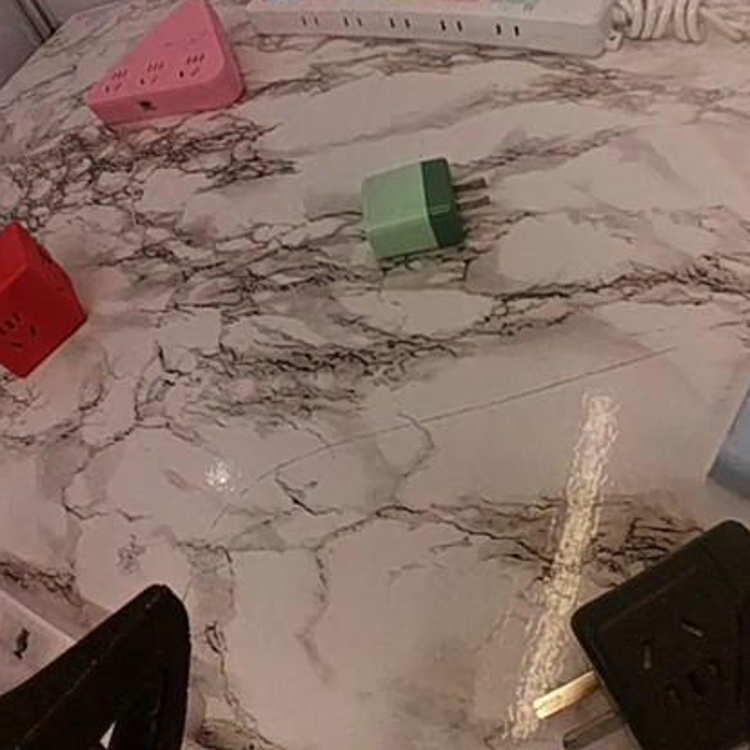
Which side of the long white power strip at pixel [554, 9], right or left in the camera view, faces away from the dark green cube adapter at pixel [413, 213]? Right.
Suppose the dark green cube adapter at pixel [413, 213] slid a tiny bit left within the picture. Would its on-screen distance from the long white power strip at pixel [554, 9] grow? Yes.
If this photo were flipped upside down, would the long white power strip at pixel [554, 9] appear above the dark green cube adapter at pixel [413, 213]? No.
